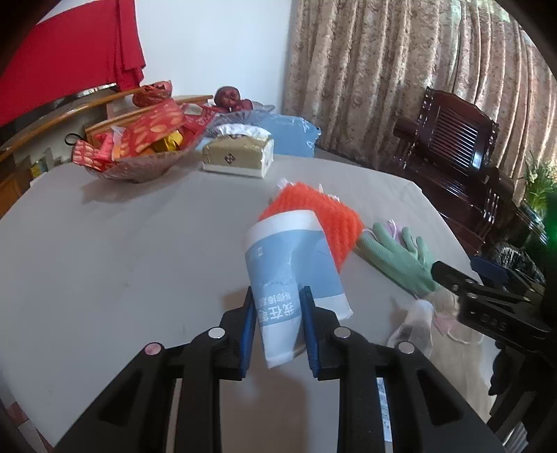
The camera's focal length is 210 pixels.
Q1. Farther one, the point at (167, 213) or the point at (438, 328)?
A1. The point at (167, 213).

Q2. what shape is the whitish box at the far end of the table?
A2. Rectangular, like a small brick

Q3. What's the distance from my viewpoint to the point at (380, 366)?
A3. About 6.0 centimetres.

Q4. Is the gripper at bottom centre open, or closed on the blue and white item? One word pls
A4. Closed

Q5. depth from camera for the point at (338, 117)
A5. About 184.2 centimetres.

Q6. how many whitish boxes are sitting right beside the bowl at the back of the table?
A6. There is one box beside the bowl.

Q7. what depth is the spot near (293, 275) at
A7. About 10.6 centimetres.

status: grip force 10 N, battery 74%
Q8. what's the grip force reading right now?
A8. The grip force is 10 N.

